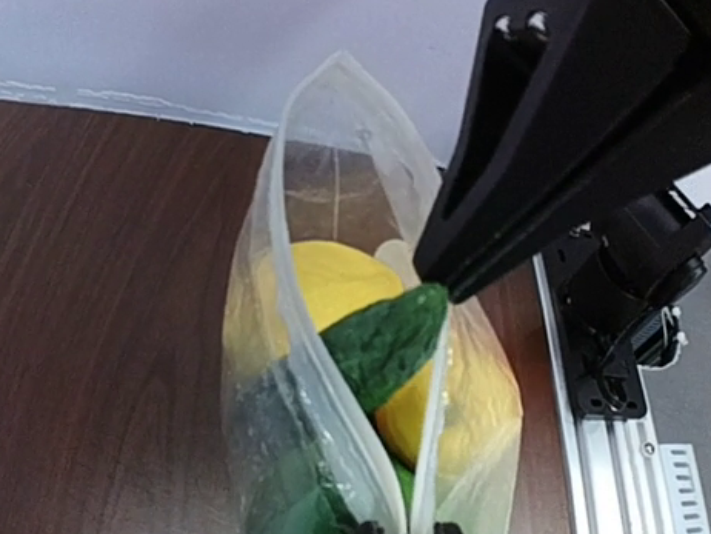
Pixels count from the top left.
Seen from the camera, which is farther off, the zipper located at (342, 407) or the surface at (525, 463)? Tell me briefly. Answer: Farther: the surface at (525, 463)
In the actual world, the surface at (525, 463) is how far from the zipper located at (342, 407)? Tell me briefly. Answer: Straight line: 27.3 cm.
How far does the camera sit from the long green cucumber located at (382, 339)? Answer in a sentence. Answer: It's about 10.4 cm away.
20 cm — is the surface at (516, 234) closer than that to the camera? Answer: yes
depth from camera for the surface at (707, 13)
Answer in a sentence. Answer: It's 6.9 cm away.
How far does the camera sit from the surface at (602, 51)? Tell me briefly. Answer: Around 7.7 cm.
Find which of the surface at (288, 46) and the surface at (697, 125) lies farther from the camera. Tell me briefly. Answer: The surface at (288, 46).
